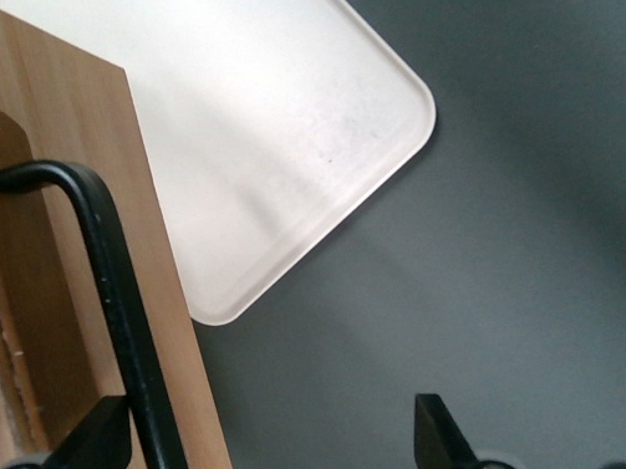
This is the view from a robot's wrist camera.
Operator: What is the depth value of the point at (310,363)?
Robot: Roughly 41.3 centimeters
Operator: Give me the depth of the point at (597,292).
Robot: Roughly 36.3 centimeters
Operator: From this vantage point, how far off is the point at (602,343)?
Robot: Roughly 36.6 centimeters
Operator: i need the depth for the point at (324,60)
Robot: Roughly 38.2 centimeters
